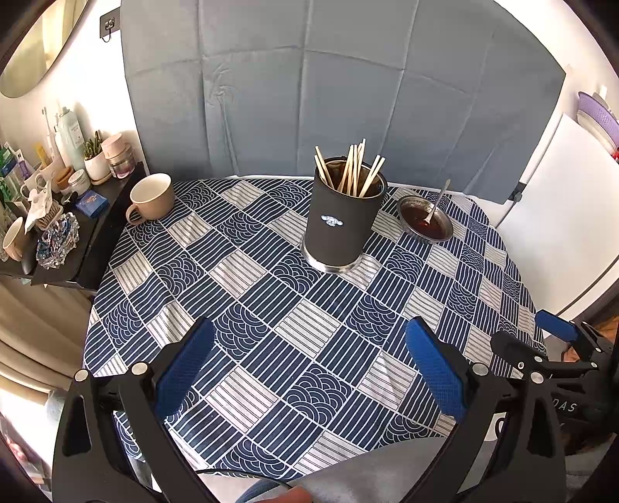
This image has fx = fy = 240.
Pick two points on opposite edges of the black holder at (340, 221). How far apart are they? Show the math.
Real size ≈ 9.8 cm
Edges: (309, 213), (372, 225)
Size in pixels = √((372 - 309)² + (225 - 213)²) = 64 px
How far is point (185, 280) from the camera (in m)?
0.37
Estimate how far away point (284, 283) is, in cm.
39.3
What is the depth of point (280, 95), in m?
0.40
